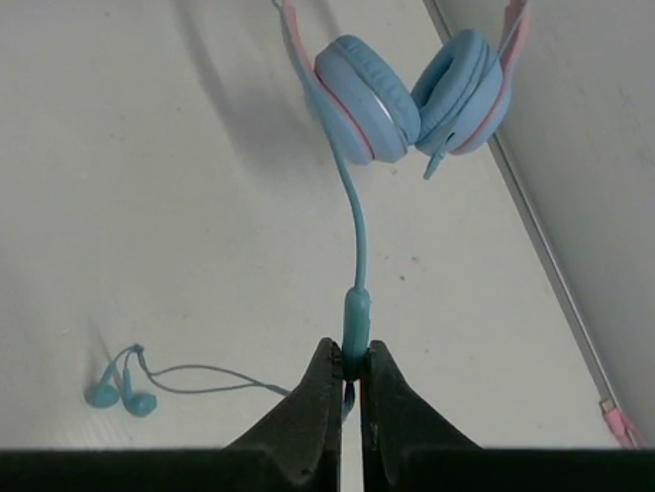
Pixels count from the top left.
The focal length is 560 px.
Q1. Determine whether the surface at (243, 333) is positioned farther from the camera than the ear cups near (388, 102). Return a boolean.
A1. True

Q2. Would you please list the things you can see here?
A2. Headphones, earbuds, a teal cable, a pink connector, a black gripper

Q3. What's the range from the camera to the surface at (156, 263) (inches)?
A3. 15.8

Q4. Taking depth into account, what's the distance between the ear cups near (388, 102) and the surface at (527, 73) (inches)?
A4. 15.3

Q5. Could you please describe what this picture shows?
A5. A black gripper is holding a teal cable above a pale surface, with blue and pink headphones, teal earbuds and a pink cable connector also in view.

